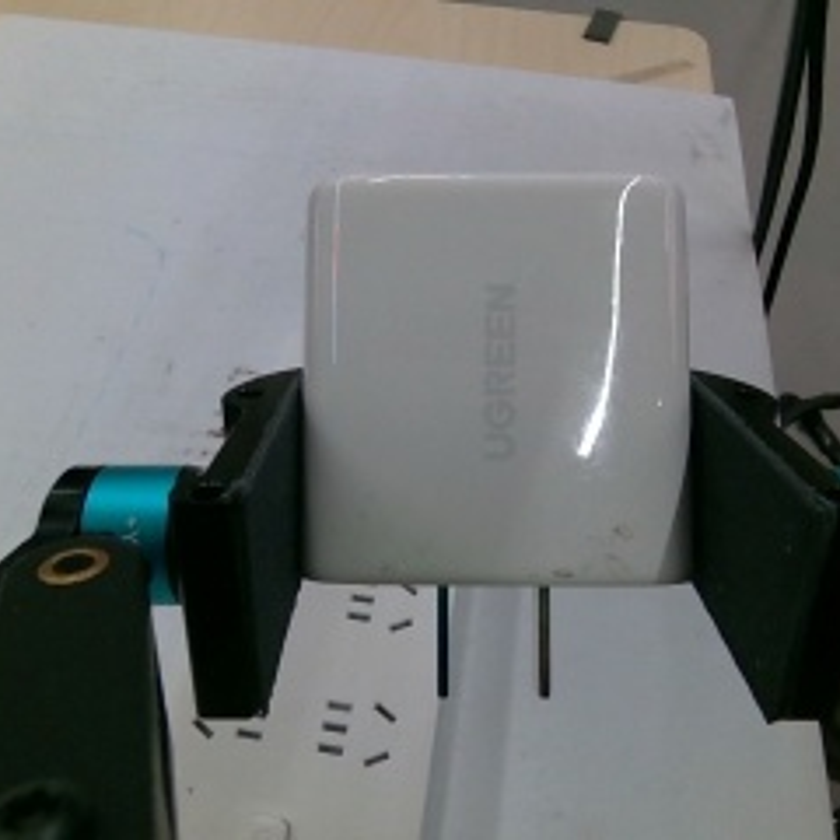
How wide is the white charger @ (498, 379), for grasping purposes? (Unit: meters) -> 0.05 meters
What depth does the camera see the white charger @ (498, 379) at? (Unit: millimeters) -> 90 millimeters
